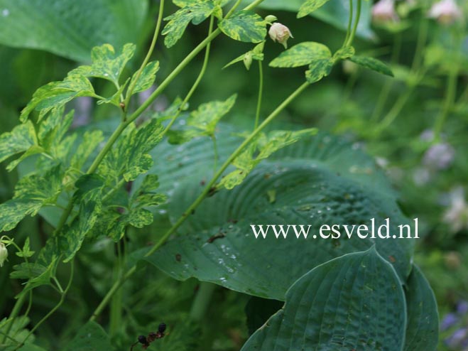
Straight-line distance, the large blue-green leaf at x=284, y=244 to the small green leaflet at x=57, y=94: 7.9 inches.
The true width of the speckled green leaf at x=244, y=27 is 0.8 inches.
